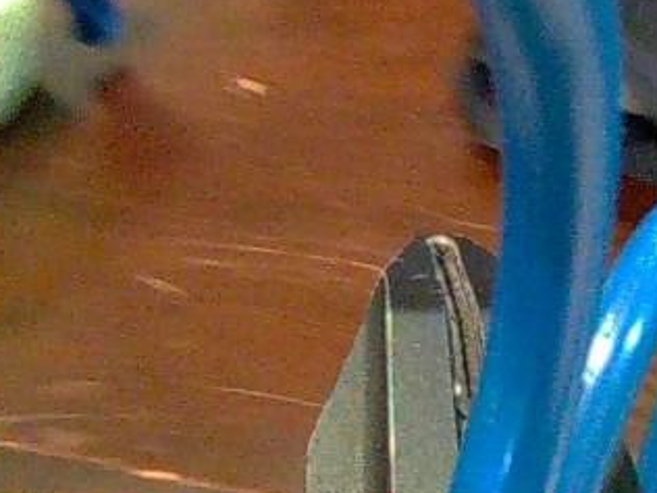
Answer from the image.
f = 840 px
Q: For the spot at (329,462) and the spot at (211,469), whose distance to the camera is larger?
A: Probably the spot at (211,469).
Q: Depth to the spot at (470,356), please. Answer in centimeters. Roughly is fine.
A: The spot at (470,356) sits about 8 cm away.
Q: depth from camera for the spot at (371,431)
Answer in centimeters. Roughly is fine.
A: Its depth is about 8 cm.
